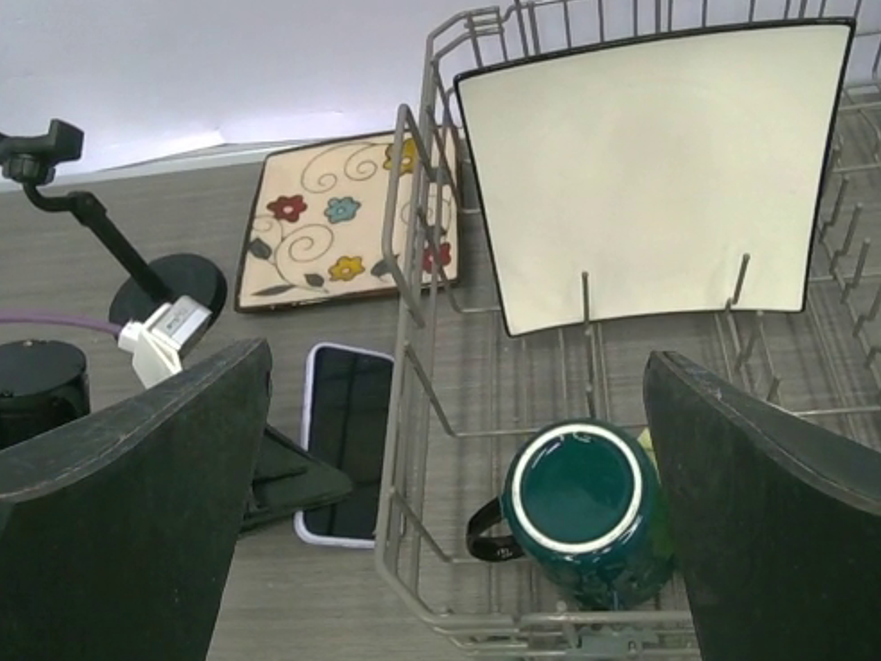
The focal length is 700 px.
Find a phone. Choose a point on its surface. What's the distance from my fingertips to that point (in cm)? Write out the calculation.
Where the fingertips would meet: pixel (453, 367), depth ~ 14.9 cm
Phone: pixel (351, 414), depth ~ 55.3 cm
Ahead = object depth - fingertip depth = 55.3 - 14.9 = 40.4 cm
Right of the fingertips ~ -8.8 cm
Down from the fingertips ~ 8.6 cm
Straight-line distance = sqrt(ahead**2 + right**2 + down**2) = sqrt(40.4**2 + (-8.8)**2 + 8.6**2) = 42.2 cm
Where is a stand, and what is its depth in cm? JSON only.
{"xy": [110, 244], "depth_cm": 58.7}
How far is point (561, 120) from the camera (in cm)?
41.1
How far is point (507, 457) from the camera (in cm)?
51.6
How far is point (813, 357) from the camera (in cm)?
51.7
